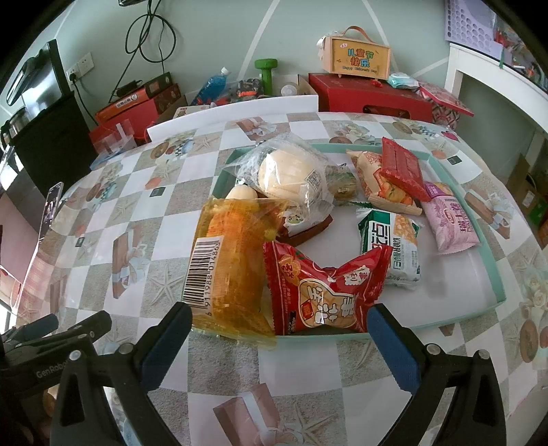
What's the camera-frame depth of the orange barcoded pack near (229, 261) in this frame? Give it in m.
0.117 meters
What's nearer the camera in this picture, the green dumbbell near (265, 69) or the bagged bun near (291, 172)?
the bagged bun
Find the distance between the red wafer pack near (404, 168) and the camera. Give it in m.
0.187 meters
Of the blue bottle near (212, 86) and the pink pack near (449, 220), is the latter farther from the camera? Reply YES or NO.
NO
